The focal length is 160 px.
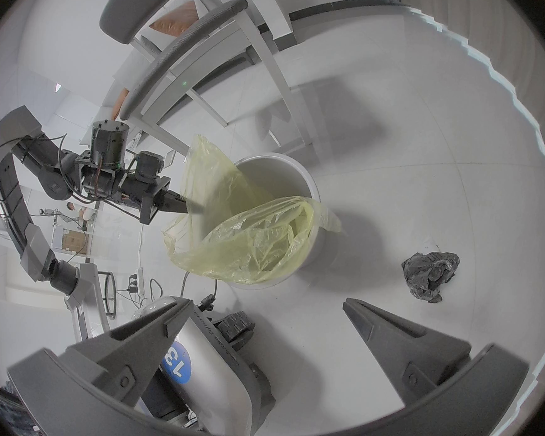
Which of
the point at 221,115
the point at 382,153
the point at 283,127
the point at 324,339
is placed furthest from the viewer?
the point at 221,115

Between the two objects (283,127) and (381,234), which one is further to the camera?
(283,127)

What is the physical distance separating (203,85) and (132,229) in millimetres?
1398

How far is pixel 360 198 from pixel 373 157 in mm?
139

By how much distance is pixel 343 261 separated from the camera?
39.4cm

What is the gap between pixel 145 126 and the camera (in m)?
0.312

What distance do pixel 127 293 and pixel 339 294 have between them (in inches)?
53.13

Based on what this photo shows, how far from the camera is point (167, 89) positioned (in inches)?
10.01

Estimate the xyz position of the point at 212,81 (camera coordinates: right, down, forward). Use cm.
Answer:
(-49.2, -115.7, 108.0)

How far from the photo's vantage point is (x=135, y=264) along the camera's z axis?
0.871 meters

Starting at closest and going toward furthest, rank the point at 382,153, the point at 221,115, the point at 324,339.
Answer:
1. the point at 324,339
2. the point at 382,153
3. the point at 221,115

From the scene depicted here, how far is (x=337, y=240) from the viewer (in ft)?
1.357

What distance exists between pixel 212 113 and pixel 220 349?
909 millimetres

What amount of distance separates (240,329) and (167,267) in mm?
558

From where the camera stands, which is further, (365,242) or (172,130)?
(172,130)

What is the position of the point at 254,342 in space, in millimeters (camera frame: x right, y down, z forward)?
(-53, 391, 431)

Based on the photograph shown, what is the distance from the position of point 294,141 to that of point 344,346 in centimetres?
65.2

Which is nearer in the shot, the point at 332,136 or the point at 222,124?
the point at 332,136

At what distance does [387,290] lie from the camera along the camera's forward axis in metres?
0.328

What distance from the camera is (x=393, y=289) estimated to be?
1.054ft

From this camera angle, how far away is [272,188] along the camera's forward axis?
0.349 m

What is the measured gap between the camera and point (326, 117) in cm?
51.9

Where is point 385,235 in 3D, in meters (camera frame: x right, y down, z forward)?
(0.287, 0.042, 0.363)
